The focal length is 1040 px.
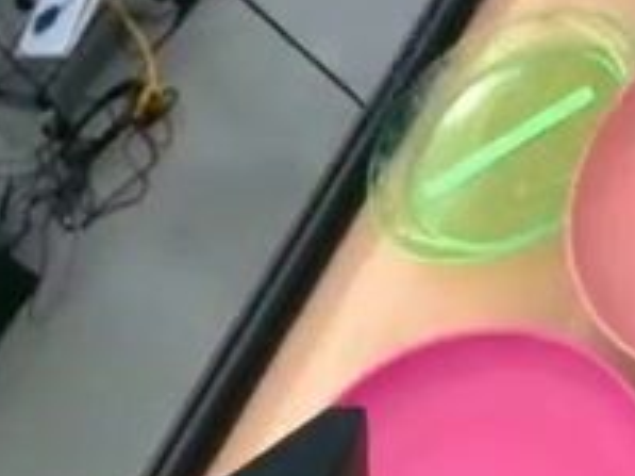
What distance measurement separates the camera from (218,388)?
52.3cm

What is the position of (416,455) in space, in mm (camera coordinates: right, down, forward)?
(42, 91, 428)

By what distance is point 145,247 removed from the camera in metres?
2.52

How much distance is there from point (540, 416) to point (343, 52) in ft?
7.00

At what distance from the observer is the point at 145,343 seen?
2.30 m

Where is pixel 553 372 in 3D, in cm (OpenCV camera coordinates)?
(9.3, 5.2, 39.5)

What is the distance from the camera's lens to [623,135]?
1.418 feet

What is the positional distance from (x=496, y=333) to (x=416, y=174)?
14.3 centimetres

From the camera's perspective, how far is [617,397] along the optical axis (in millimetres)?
366

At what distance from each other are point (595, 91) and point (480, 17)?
0.12m

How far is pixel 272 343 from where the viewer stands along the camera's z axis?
1.753ft

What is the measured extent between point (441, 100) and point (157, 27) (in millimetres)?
2688

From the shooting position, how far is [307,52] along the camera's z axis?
243.5cm

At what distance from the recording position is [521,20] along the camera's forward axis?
55.4 cm

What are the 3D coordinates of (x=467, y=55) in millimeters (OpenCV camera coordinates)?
(83, -99, 567)

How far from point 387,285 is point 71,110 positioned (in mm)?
2611

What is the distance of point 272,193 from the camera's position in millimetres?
2325

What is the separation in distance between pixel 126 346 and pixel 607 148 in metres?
2.01
